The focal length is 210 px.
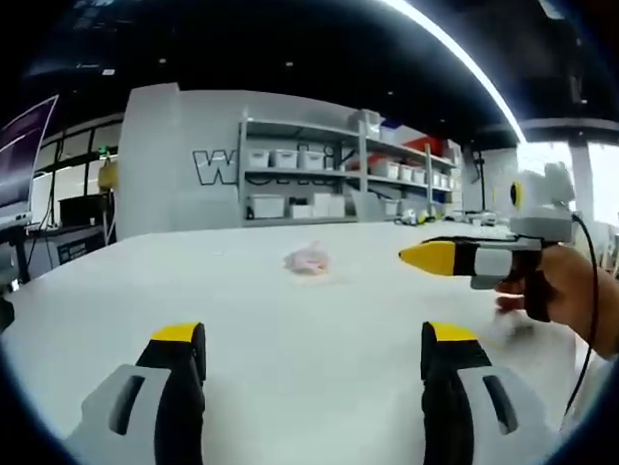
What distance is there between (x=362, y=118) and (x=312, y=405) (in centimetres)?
379.1

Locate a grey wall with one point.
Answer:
[179,163]

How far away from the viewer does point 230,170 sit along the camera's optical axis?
276.4 centimetres

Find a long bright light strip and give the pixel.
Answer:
[459, 53]

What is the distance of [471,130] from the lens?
3.970 metres

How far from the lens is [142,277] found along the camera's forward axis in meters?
0.288

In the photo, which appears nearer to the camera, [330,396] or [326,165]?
[330,396]

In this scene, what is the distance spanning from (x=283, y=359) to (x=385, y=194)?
4.197 m

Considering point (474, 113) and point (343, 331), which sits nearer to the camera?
point (343, 331)

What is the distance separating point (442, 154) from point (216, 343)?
5986 mm

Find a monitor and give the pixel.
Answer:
(14,158)

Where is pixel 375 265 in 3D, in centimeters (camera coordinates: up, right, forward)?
(-6.5, 12.9, 39.6)

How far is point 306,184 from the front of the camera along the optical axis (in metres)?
3.338

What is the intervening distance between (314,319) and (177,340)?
15.4 centimetres

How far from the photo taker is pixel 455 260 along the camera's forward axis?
0.138 meters

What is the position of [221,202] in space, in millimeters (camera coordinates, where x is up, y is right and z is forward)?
(209, -613, 1370)

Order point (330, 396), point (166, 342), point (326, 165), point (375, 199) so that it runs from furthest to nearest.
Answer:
point (326, 165) > point (375, 199) > point (330, 396) > point (166, 342)

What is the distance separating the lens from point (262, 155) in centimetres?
245.1

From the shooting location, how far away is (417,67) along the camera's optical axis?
2.268 metres

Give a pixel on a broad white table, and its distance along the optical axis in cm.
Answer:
(289, 323), 19.8 cm

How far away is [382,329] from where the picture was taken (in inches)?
7.05
